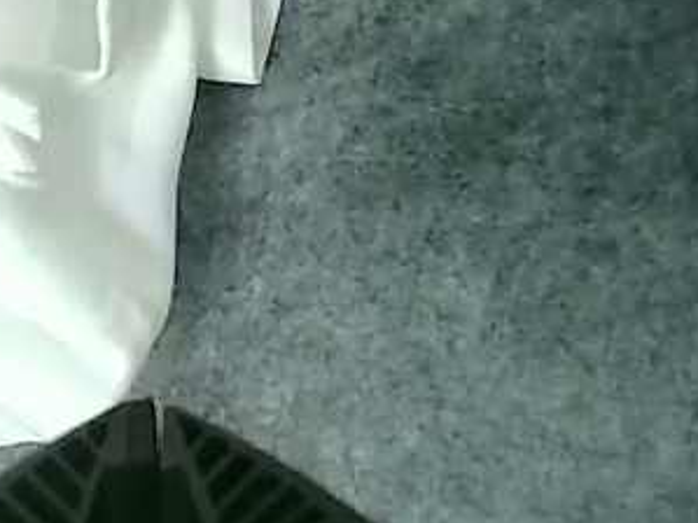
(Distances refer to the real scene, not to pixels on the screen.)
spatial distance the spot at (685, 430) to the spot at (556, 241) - 1.7 inches.
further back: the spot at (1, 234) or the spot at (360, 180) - The spot at (360, 180).
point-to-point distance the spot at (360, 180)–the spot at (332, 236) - 0.5 inches.
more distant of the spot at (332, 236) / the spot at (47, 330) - The spot at (332, 236).
